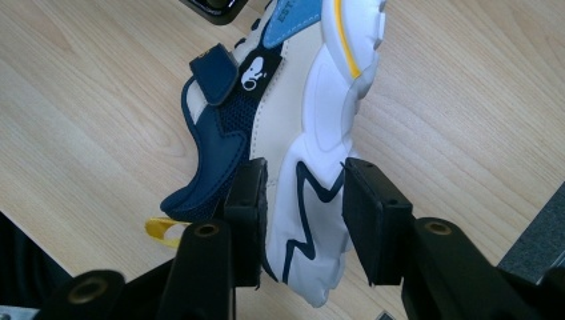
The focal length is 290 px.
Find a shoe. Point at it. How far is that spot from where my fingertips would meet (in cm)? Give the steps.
Where the fingertips would meet: at (304, 176), depth: about 11.2 cm
Shoe: at (273, 92), depth: about 13.1 cm
Ahead = object depth - fingertip depth = 13.1 - 11.2 = 1.9 cm
Right of the fingertips: about -1.3 cm
Down from the fingertips: about -3.7 cm
Straight-line distance = sqrt(ahead^2 + right^2 + down^2) = sqrt(1.9^2 + (-1.3)^2 + (-3.7)^2) = 4.4 cm
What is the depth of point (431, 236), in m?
0.064
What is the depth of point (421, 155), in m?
0.206
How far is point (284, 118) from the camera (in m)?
0.131
